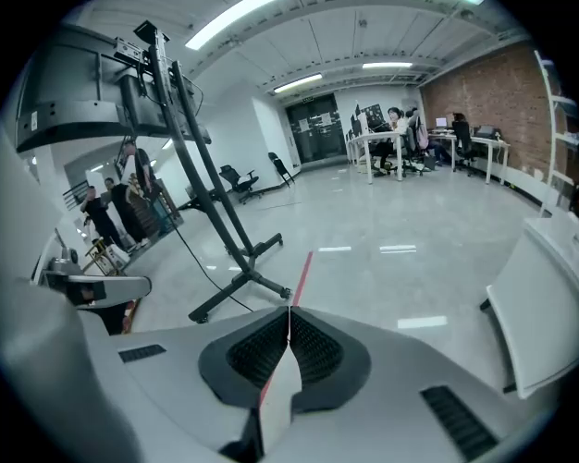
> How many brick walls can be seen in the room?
Just one
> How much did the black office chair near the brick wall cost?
Can't tell from the photo
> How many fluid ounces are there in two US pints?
Two US pints equal 32 US fluid ounces.
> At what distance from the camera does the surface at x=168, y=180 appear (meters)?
about 3.70m
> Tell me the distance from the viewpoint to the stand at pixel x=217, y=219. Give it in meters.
about 0.63m
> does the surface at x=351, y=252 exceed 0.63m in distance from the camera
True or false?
true
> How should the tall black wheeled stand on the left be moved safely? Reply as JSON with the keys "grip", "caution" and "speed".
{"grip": "hold the upright posts firmly with both hands", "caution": "keep the cable clear of the wheels and don't let the top-heavy load tip", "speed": "slow"}
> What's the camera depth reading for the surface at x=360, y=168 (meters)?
about 2.78m
